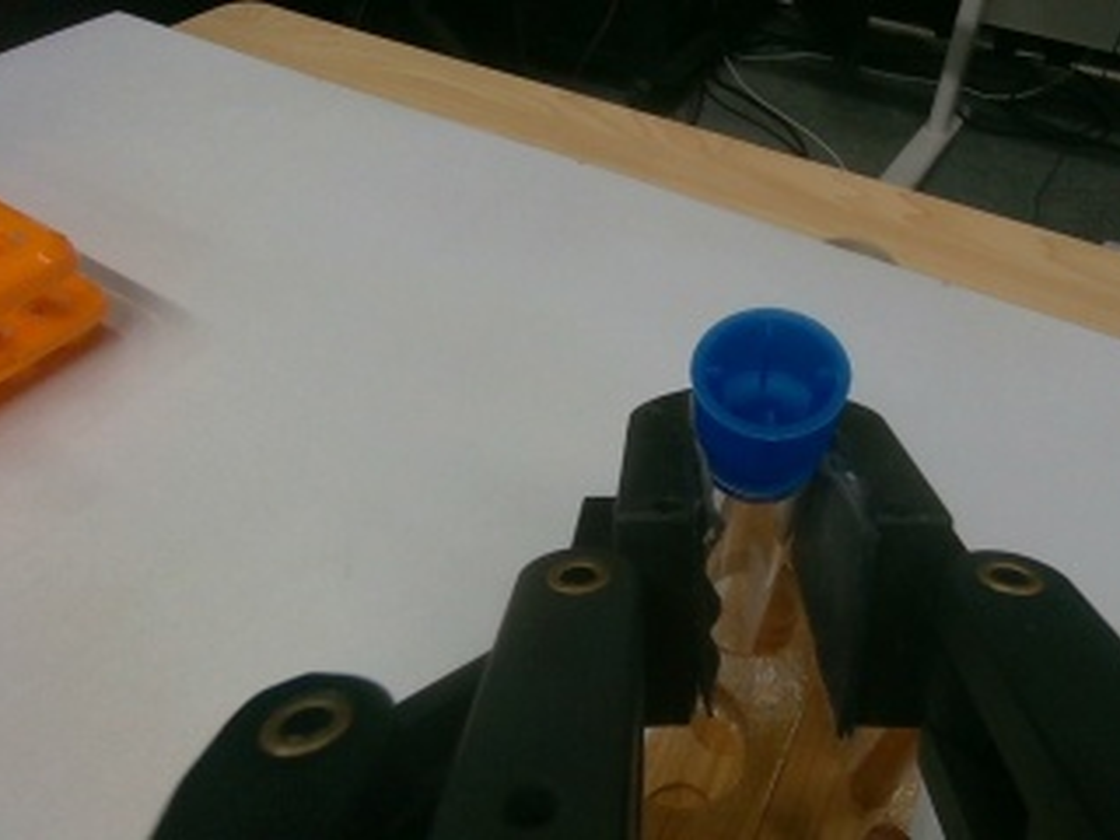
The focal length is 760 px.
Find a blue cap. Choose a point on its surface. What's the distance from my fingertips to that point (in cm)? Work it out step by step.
Where the fingertips would meet: pixel (734, 463), depth ≈ 11.2 cm
Blue cap: pixel (771, 365), depth ≈ 8.5 cm
Forward = object depth − fingertip depth = 8.5 − 11.2 = -2.7 cm
Right of the fingertips ≈ 0.2 cm
Down from the fingertips ≈ -1.3 cm
Distance = √(forward² + right² + down²) = √((-2.7)² + 0.2² + (-1.3)²) = 3.0 cm
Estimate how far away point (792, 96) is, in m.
1.769
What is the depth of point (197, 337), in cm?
31.9
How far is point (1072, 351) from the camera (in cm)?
31.6
